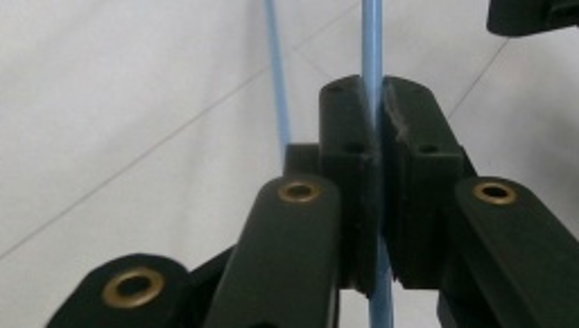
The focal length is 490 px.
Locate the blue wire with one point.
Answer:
[374, 62]

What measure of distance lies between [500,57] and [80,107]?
10.97 inches

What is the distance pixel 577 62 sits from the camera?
0.375 meters

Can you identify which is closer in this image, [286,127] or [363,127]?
[363,127]

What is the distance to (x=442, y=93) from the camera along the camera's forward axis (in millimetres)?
300

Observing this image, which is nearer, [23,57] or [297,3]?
[23,57]

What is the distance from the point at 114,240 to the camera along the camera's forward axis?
0.190 m

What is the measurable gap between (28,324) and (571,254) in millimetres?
165

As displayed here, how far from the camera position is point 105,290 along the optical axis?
2.54 inches

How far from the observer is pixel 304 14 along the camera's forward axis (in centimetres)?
30.0

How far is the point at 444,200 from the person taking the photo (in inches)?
3.33

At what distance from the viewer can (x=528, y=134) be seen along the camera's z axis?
0.305 meters

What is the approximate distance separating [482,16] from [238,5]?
197 mm

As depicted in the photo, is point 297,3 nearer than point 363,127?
No

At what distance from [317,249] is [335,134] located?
3.3 centimetres

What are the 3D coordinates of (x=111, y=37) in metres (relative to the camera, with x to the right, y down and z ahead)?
(-0.084, -0.061, 0.242)

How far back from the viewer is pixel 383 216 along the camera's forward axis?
0.324ft

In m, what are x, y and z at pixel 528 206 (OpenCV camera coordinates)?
(0.037, 0.007, 0.073)
